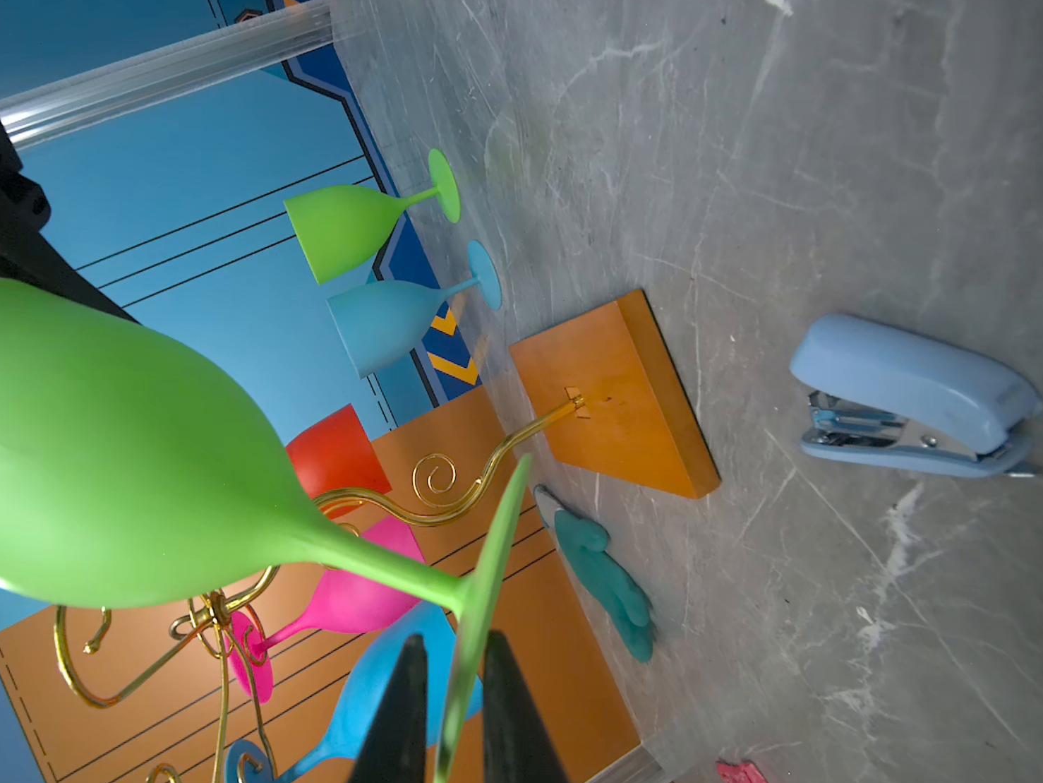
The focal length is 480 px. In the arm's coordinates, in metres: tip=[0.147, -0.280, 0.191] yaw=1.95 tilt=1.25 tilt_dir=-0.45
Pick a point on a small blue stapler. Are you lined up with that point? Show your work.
Small blue stapler: pixel (917, 404)
Spot straight below the gripper: (459, 659)
Gap right in the picture ≈ 0.002 m
Gap up in the picture ≈ -0.025 m (measured in the arm's xy plane; from this camera angle, the point appears above the landing spot)
Picture right, in the arm's axes = (cos(yaw), sin(yaw)) = (cos(1.95), sin(1.95)) = (-0.370, 0.929)
Picture up, in the arm's axes = (-sin(yaw), cos(yaw)) = (-0.929, -0.370)
Move = gap right · picture right + gap up · picture up = 0.002 · (-0.370, 0.929) + (-0.025) · (-0.929, -0.370) = (0.022, 0.011) m
New position = tip + move = (0.147, -0.280) + (0.022, 0.011) = (0.169, -0.269) m
Distance to move = √(0.022² + 0.011²) = 0.025 m
Lined up (within 0.02 m)? 0.025 ≥ 0.02, so no
